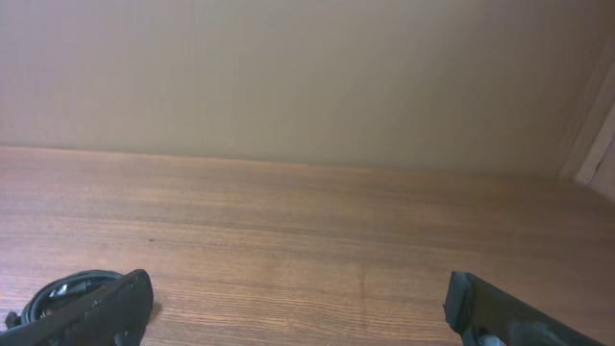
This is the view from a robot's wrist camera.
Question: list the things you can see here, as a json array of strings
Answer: ["wooden surface", "beige upright surface", "black cable", "two dark gripper fingers"]

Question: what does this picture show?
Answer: a mostly bare wooden surface in front of a plain beige upright surface, with two dark gripper fingers at the bottom and a bit of black cable on the left.

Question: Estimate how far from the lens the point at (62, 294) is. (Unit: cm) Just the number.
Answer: 28.7

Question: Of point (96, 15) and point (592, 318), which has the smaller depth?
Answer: point (592, 318)

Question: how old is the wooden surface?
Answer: can't tell its age from a photo.

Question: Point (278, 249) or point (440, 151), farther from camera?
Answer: point (440, 151)

